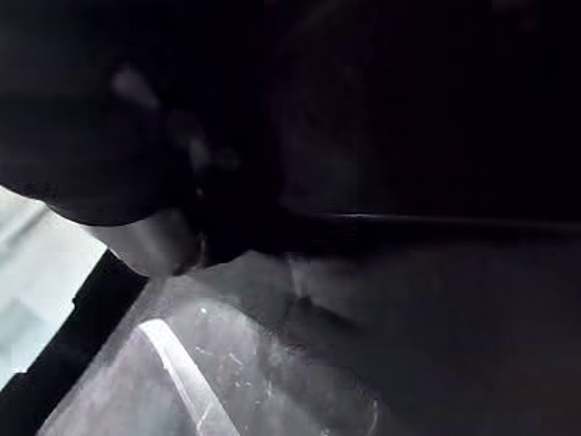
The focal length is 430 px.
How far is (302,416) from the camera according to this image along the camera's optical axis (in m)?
0.070

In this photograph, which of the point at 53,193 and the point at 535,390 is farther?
the point at 53,193

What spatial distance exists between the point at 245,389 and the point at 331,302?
26 millimetres

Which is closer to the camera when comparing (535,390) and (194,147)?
(535,390)

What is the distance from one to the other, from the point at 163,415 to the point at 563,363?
0.292 ft

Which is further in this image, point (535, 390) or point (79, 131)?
point (79, 131)

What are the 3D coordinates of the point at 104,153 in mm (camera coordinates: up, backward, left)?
(10, -71, 28)

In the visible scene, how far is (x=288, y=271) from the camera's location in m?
0.088

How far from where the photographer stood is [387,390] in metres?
0.059

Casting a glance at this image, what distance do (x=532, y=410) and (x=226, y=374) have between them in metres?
0.063

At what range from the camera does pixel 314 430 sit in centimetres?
6.7

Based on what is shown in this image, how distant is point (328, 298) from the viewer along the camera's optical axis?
0.076m

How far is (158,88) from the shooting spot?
0.232 feet

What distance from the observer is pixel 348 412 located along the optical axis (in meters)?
0.063

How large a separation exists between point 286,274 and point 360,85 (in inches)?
1.52

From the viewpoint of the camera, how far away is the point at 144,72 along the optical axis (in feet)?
0.222

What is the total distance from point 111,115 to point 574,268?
6.5 centimetres

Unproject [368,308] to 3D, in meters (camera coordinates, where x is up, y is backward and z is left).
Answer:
(-0.014, -0.068, -0.013)

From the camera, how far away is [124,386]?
5.21 inches

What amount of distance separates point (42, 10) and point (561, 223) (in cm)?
6.6

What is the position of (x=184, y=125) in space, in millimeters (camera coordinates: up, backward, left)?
(16, -79, 18)
